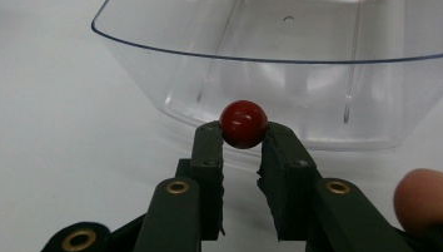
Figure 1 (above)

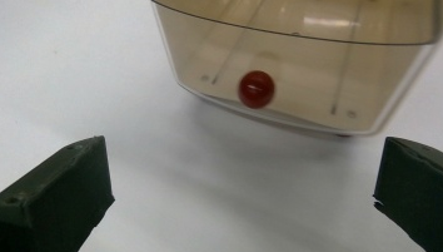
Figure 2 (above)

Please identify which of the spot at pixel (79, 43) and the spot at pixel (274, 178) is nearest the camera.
Pretty sure it's the spot at pixel (274, 178).

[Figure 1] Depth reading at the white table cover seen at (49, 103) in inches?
7.7 inches, roughly.

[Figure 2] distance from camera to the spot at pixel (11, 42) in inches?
10.7 inches or so.

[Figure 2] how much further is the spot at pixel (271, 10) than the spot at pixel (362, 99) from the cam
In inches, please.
It's 2.8 inches farther away.

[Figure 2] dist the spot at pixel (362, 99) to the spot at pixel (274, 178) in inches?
Close to 3.2 inches.

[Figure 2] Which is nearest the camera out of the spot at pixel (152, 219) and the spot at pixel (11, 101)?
Closer: the spot at pixel (152, 219)

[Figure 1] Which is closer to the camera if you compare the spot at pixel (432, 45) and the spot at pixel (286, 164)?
That would be the spot at pixel (286, 164).

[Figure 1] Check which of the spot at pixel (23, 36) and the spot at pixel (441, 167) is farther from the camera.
The spot at pixel (23, 36), I'd say.

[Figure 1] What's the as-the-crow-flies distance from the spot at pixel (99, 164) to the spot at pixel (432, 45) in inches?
About 7.8 inches apart.

